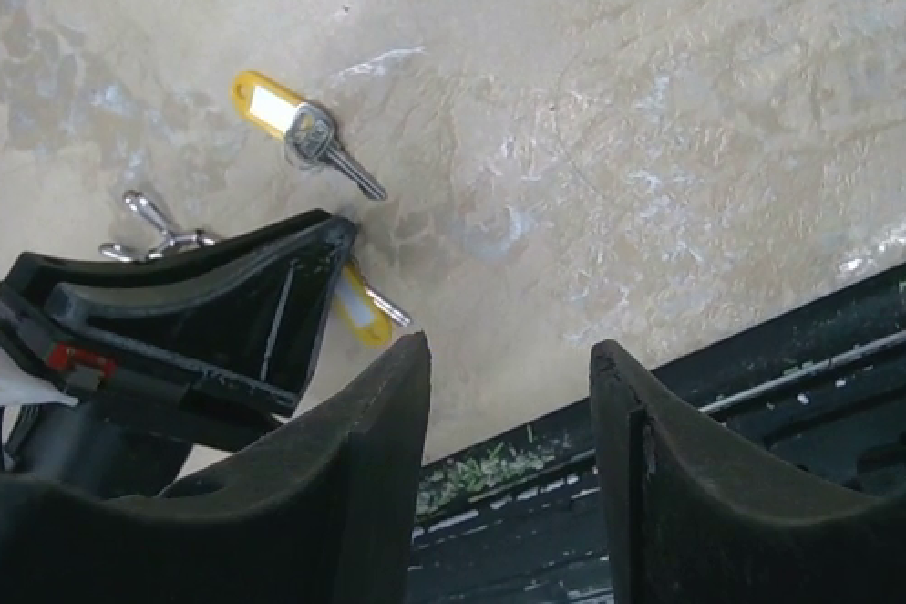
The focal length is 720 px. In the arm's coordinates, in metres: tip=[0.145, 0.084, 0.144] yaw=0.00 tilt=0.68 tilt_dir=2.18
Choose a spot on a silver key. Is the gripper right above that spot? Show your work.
Silver key: pixel (312, 139)
Where the gripper would land: (665, 209)
Offset right in the picture ≈ -0.155 m
Offset up in the picture ≈ 0.018 m
Picture right, in the arm's axes = (cos(yaw), sin(yaw)) = (cos(0.00), sin(0.00)) = (1.000, 0.000)
Picture up, in the arm's axes = (-sin(yaw), cos(yaw)) = (0.000, 1.000)
Move = offset right × picture right + offset up × picture up = -0.155 × (1.000, 0.000) + 0.018 × (0.000, 1.000) = (-0.155, 0.018) m
New position = tip + move = (0.145, 0.084) + (-0.155, 0.018) = (-0.010, 0.102) m
Distance to move = √((-0.155)² + 0.018²) = 0.156 m
Lined up (within 0.02 m)? 0.156 ≥ 0.02, so no
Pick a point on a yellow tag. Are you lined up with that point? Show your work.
Yellow tag: pixel (259, 97)
Where the gripper would land: (665, 209)
Offset right in the picture ≈ -0.182 m
Offset up in the picture ≈ 0.035 m
Picture right, in the arm's axes = (cos(yaw), sin(yaw)) = (cos(0.00), sin(0.00)) = (1.000, 0.000)
Picture up, in the arm's axes = (-sin(yaw), cos(yaw)) = (0.000, 1.000)
Move = offset right × picture right + offset up × picture up = -0.182 × (1.000, 0.000) + 0.035 × (0.000, 1.000) = (-0.182, 0.035) m
New position = tip + move = (0.145, 0.084) + (-0.182, 0.035) = (-0.037, 0.119) m
Distance to move = √((-0.182)² + 0.035²) = 0.185 m
Lined up (within 0.02 m)? 0.185 ≥ 0.02, so no
